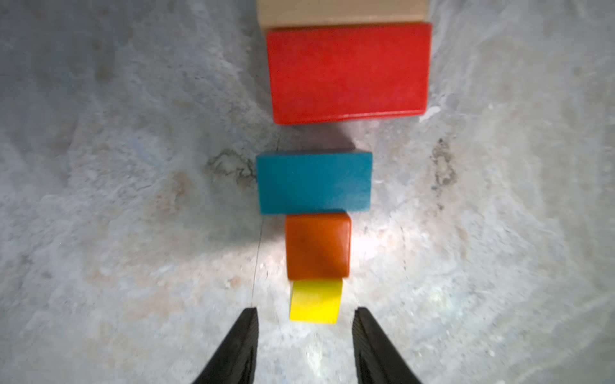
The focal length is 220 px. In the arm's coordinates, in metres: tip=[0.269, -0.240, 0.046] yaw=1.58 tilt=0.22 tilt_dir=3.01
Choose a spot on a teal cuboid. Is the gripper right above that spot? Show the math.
Teal cuboid: pixel (314, 181)
Going straight down, the gripper lands at: (303, 299)
Gap right in the picture ≈ 0.006 m
Gap up in the picture ≈ 0.055 m
Picture right, in the arm's axes = (cos(yaw), sin(yaw)) = (cos(1.58), sin(1.58)) = (-0.009, 1.000)
Picture up, in the arm's axes = (-sin(yaw), cos(yaw)) = (-1.000, -0.009)
Move = gap right × picture right + gap up × picture up = 0.006 × (-0.009, 1.000) + 0.055 × (-1.000, -0.009) = (-0.055, 0.006) m
Target = tip + move = (0.269, -0.240) + (-0.055, 0.006) = (0.214, -0.234) m
Length of the move = √((-0.055)² + 0.006²) = 0.055 m
Lined up (within 0.02 m)? 0.055 ≥ 0.02, so no
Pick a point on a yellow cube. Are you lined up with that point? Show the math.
Yellow cube: pixel (316, 301)
Going straight down, the gripper lands at: (303, 299)
Gap right in the picture ≈ 0.007 m
Gap up in the picture ≈ -0.001 m
Picture right, in the arm's axes = (cos(yaw), sin(yaw)) = (cos(1.58), sin(1.58)) = (-0.009, 1.000)
Picture up, in the arm's axes = (-sin(yaw), cos(yaw)) = (-1.000, -0.009)
Move = gap right × picture right + gap up × picture up = 0.007 × (-0.009, 1.000) + (-0.001) × (-1.000, -0.009) = (0.001, 0.007) m
Target = tip + move = (0.269, -0.240) + (0.001, 0.007) = (0.270, -0.233) m
Length of the move = √(0.001² + 0.007²) = 0.007 m
Lined up (within 0.02 m)? 0.007 < 0.02, so yes
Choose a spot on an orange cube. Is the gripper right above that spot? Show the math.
Orange cube: pixel (317, 245)
Going straight down, the gripper lands at: (303, 299)
Gap right in the picture ≈ 0.007 m
Gap up in the picture ≈ 0.028 m
Picture right, in the arm's axes = (cos(yaw), sin(yaw)) = (cos(1.58), sin(1.58)) = (-0.009, 1.000)
Picture up, in the arm's axes = (-sin(yaw), cos(yaw)) = (-1.000, -0.009)
Move = gap right × picture right + gap up × picture up = 0.007 × (-0.009, 1.000) + 0.028 × (-1.000, -0.009) = (-0.028, 0.007) m
Target = tip + move = (0.269, -0.240) + (-0.028, 0.007) = (0.241, -0.233) m
Length of the move = √((-0.028)² + 0.007²) = 0.029 m
Lined up (within 0.02 m)? 0.029 ≥ 0.02, so no
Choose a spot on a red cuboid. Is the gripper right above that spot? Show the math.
Red cuboid: pixel (348, 71)
Going straight down, the gripper lands at: (303, 299)
Gap right in the picture ≈ 0.017 m
Gap up in the picture ≈ 0.094 m
Picture right, in the arm's axes = (cos(yaw), sin(yaw)) = (cos(1.58), sin(1.58)) = (-0.009, 1.000)
Picture up, in the arm's axes = (-sin(yaw), cos(yaw)) = (-1.000, -0.009)
Move = gap right × picture right + gap up × picture up = 0.017 × (-0.009, 1.000) + 0.094 × (-1.000, -0.009) = (-0.094, 0.016) m
Target = tip + move = (0.269, -0.240) + (-0.094, 0.016) = (0.175, -0.224) m
Length of the move = √((-0.094)² + 0.016²) = 0.095 m
Lined up (within 0.02 m)? 0.095 ≥ 0.02, so no
